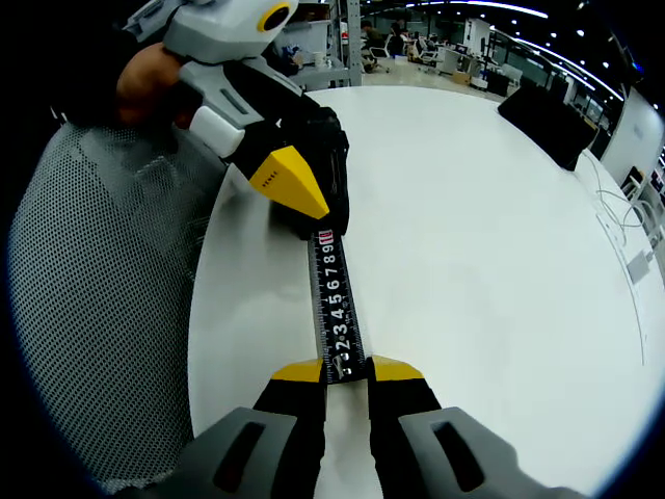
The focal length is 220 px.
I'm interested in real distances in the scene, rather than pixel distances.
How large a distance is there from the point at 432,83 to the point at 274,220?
3.71 metres

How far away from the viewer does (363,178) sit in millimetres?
210

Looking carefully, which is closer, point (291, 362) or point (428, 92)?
point (291, 362)

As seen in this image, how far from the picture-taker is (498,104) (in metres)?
0.40

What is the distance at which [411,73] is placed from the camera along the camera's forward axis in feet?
8.90

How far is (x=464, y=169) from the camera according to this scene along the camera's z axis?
21.7cm

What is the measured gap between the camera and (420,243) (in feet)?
0.55

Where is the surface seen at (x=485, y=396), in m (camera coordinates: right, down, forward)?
(0.097, 0.094, 0.101)

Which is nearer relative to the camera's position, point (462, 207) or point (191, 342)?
point (191, 342)

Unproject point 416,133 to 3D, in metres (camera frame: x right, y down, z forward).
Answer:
(0.105, -0.171, 0.261)

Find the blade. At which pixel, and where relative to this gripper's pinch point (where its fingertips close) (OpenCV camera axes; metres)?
(335,300), offset (-0.007, -0.035, 0.005)

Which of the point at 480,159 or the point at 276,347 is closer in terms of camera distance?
the point at 276,347

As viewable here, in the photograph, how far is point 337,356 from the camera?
114 mm

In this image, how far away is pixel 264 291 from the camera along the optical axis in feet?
0.50

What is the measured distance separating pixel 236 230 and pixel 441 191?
0.20 meters

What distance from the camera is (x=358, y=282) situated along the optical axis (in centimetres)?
15.3

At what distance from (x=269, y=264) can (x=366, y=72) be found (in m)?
3.94

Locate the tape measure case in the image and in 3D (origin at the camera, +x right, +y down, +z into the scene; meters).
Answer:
(323, 155), at (-0.011, -0.064, 0.130)

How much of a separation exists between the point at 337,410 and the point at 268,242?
0.446ft
